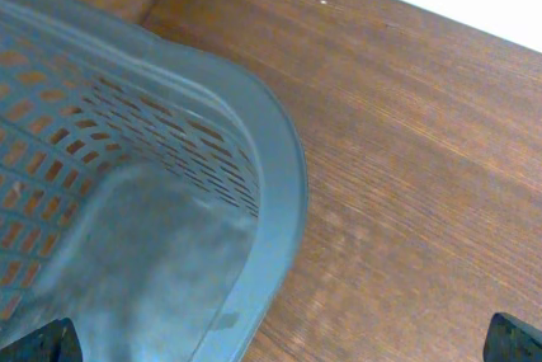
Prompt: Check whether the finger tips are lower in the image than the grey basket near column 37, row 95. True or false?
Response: True.

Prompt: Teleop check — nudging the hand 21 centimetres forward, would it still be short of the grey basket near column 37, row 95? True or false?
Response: True

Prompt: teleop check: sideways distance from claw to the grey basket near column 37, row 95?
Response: Maybe 210 millimetres left.

